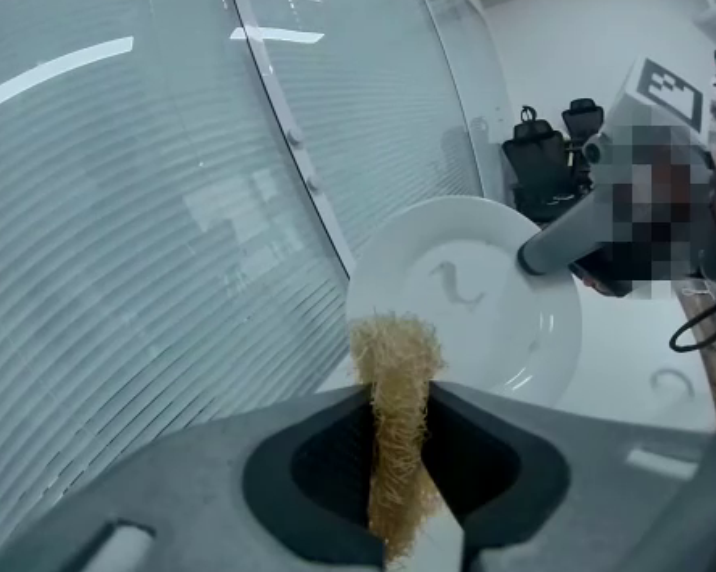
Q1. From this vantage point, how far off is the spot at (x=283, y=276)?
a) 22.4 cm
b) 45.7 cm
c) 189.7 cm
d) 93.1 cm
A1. b

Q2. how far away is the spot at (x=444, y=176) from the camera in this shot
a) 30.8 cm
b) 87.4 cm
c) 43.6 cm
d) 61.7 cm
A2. b

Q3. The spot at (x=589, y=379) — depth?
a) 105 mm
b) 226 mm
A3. b

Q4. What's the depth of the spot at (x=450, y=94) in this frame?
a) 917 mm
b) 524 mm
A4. a

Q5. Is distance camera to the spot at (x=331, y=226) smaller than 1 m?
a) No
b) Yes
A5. b

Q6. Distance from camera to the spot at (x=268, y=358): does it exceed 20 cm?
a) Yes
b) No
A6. a

